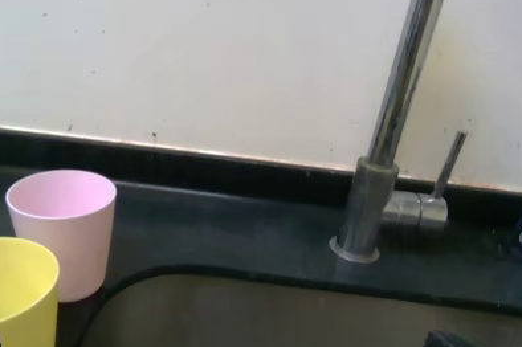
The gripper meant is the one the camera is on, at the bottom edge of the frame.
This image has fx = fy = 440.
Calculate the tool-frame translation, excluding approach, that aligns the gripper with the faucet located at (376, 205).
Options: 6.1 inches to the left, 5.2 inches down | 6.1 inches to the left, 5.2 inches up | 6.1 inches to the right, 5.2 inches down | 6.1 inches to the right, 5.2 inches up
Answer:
6.1 inches to the right, 5.2 inches down
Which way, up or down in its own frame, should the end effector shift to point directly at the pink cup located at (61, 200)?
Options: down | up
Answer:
down
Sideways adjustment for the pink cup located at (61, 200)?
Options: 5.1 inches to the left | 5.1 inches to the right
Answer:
5.1 inches to the left
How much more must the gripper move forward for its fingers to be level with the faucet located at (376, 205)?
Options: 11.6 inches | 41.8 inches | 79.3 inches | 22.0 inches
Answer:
11.6 inches
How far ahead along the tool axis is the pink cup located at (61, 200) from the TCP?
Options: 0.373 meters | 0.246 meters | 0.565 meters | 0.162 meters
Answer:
0.246 meters
